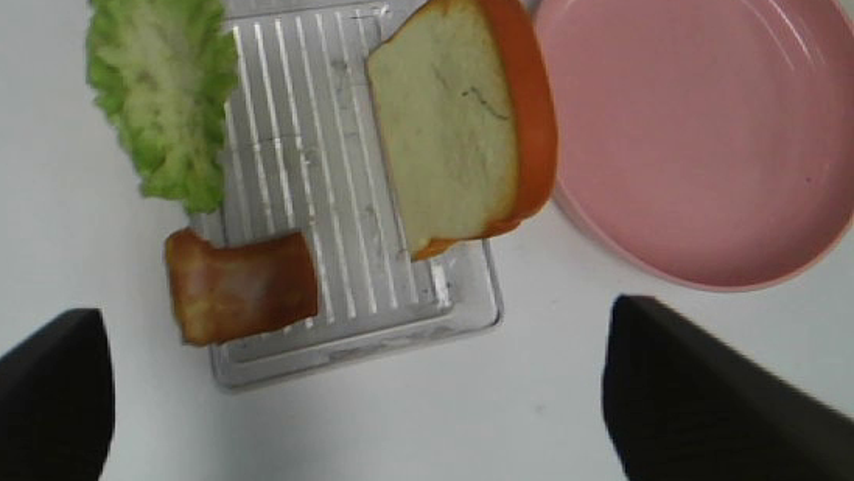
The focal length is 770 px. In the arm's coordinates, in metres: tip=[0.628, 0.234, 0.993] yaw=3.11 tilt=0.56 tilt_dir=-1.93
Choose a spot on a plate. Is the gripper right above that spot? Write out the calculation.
Plate: pixel (700, 49)
Going straight down, the gripper lands at: (237, 305)
Offset right in the image: about 0.263 m
Offset up in the image: about 0.148 m
Image right, in the arm's axes = (cos(yaw), sin(yaw)) = (cos(3.11), sin(3.11)) = (-1.000, 0.032)
Image up, in the arm's axes = (-sin(yaw), cos(yaw)) = (-0.032, -1.000)
Move = offset right * image right + offset up * image up = 0.263 * (-1.000, 0.032) + 0.148 * (-0.032, -1.000) = (-0.268, -0.140) m
Goal = tip + move = (0.628, 0.234) + (-0.268, -0.140) = (0.360, 0.094) m
Distance to move = sqrt((-0.268)^2 + (-0.140)^2) = 0.302 m
Lined up (within 0.02 m)? 0.302 >= 0.02, so no
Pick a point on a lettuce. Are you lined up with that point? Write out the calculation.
Lettuce: pixel (161, 56)
Going straight down, the gripper lands at: (237, 305)
Offset right in the image: about -0.039 m
Offset up in the image: about 0.106 m
Image right, in the arm's axes = (cos(yaw), sin(yaw)) = (cos(3.11), sin(3.11)) = (-1.000, 0.032)
Image up, in the arm's axes = (-sin(yaw), cos(yaw)) = (-0.032, -1.000)
Move = offset right * image right + offset up * image up = -0.039 * (-1.000, 0.032) + 0.106 * (-0.032, -1.000) = (0.036, -0.107) m
Goal = tip + move = (0.628, 0.234) + (0.036, -0.107) = (0.664, 0.127) m
Distance to move = sqrt(0.036^2 + (-0.107)^2) = 0.113 m
Lined up (within 0.02 m)? 0.113 >= 0.02, so no
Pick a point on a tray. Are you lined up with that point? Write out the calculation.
Tray: pixel (313, 5)
Going straight down, the gripper lands at: (237, 305)
Offset right in the image: about 0.036 m
Offset up in the image: about 0.158 m
Image right, in the arm's axes = (cos(yaw), sin(yaw)) = (cos(3.11), sin(3.11)) = (-1.000, 0.032)
Image up, in the arm's axes = (-sin(yaw), cos(yaw)) = (-0.032, -1.000)
Move = offset right * image right + offset up * image up = 0.036 * (-1.000, 0.032) + 0.158 * (-0.032, -1.000) = (-0.041, -0.157) m
Goal = tip + move = (0.628, 0.234) + (-0.041, -0.157) = (0.587, 0.077) m
Distance to move = sqrt((-0.041)^2 + (-0.157)^2) = 0.162 m
Lined up (within 0.02 m)? 0.162 >= 0.02, so no
